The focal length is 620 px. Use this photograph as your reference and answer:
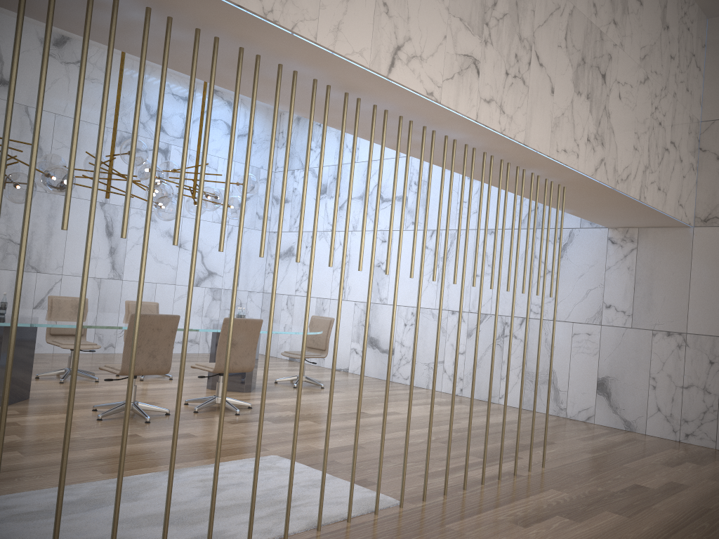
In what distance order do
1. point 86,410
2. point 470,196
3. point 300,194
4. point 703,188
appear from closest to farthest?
point 470,196, point 86,410, point 703,188, point 300,194

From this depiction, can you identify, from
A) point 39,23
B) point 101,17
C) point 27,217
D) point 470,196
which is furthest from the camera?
point 39,23

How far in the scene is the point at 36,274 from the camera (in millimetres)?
9621

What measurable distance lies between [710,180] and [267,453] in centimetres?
586

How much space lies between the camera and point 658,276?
7.51 m

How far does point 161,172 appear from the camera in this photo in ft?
23.1

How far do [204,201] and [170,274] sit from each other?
4.69 m

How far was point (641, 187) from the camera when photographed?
6052 mm

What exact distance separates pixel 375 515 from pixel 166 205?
14.4 feet

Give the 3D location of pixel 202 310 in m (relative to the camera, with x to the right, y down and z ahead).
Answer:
(-2.96, 0.78, 11.75)

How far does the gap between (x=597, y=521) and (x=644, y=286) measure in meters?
4.27

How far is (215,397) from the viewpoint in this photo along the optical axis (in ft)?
21.6

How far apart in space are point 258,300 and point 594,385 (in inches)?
275

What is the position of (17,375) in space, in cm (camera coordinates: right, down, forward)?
(-329, 102, 598)

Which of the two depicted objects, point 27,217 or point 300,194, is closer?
point 27,217

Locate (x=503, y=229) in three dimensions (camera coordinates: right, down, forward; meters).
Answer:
(1.10, -0.31, 4.76)

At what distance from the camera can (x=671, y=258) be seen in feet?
24.4

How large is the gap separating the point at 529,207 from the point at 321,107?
2.01 m

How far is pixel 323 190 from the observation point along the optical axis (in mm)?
11800

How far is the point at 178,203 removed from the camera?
277cm

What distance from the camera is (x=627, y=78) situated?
18.7 ft

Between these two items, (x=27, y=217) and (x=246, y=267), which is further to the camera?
(x=246, y=267)

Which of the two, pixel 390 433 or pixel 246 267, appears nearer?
pixel 390 433
